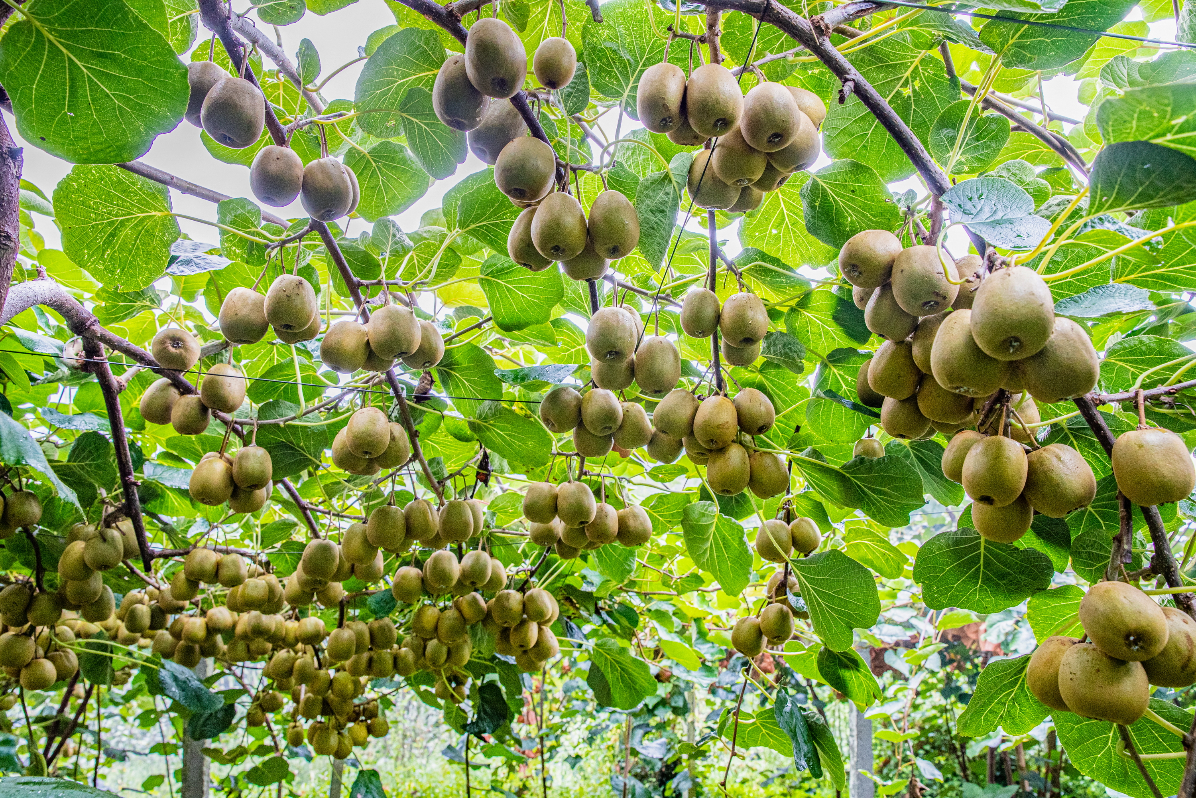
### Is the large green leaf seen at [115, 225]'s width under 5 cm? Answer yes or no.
No.

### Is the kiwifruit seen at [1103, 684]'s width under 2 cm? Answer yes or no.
No.

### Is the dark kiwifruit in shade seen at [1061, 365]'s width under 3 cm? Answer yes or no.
No.

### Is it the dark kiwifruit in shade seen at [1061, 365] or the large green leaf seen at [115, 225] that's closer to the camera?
The dark kiwifruit in shade.

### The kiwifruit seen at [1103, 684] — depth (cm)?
Approx. 48 cm.

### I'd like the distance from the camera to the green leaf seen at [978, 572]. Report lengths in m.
Approx. 0.70 m.

